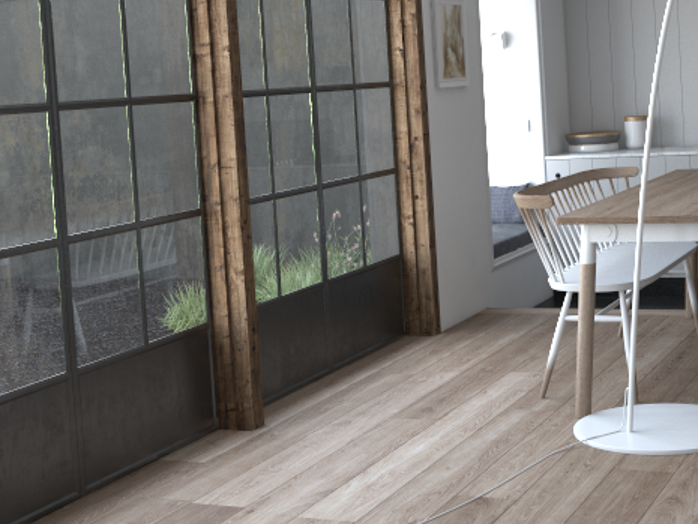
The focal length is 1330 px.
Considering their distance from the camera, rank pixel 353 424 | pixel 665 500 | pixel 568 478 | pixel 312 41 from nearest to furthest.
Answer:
1. pixel 665 500
2. pixel 568 478
3. pixel 353 424
4. pixel 312 41

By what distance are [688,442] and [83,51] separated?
2.41 metres

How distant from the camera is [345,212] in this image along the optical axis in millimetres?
6141

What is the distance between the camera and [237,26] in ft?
16.4

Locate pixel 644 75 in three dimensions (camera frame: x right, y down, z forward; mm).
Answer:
(1930, -1213, 8512)

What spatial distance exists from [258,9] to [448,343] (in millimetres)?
1979

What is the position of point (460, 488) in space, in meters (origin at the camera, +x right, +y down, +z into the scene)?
(0.35, 0.71, 4.22)

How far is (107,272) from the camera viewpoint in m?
4.55

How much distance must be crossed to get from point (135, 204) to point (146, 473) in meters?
0.92

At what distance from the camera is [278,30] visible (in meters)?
5.57

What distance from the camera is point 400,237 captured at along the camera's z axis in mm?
6666

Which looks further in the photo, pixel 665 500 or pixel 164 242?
pixel 164 242

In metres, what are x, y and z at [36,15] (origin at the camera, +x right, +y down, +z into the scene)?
(-0.99, -0.78, 4.20)

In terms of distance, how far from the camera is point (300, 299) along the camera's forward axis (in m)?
5.76

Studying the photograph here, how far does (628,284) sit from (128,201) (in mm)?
1906

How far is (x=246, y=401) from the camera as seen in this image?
5131mm

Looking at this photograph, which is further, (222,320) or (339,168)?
(339,168)

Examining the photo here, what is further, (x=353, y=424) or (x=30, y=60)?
(x=353, y=424)

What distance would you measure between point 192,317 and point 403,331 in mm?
1902

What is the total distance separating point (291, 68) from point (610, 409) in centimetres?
198

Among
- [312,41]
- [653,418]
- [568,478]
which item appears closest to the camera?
[568,478]

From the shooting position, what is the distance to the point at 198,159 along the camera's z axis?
5028 mm

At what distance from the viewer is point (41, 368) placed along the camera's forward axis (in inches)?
168
